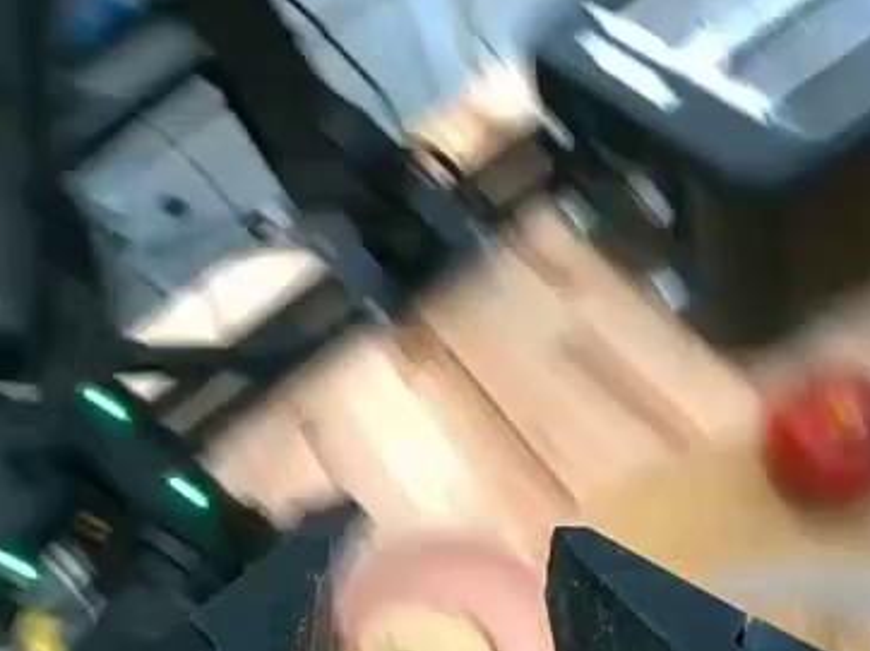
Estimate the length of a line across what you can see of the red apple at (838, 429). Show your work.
Real span ≈ 7.3 cm
Edges: (838, 371), (838, 505)
Span in pixels = 505 - 371 = 134 px
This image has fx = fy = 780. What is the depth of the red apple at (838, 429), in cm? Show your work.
Distance from the camera = focal length × real span / span in pixels = 780 × 7.3 / 134 = 42.5 cm
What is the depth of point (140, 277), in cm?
209.3
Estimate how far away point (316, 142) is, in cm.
56.3
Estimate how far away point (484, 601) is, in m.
0.520
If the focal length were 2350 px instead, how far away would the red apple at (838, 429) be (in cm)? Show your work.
Distance from the camera = focal length × real span / span in pixels = 2350 × 7.3 / 134 = 128.0 cm
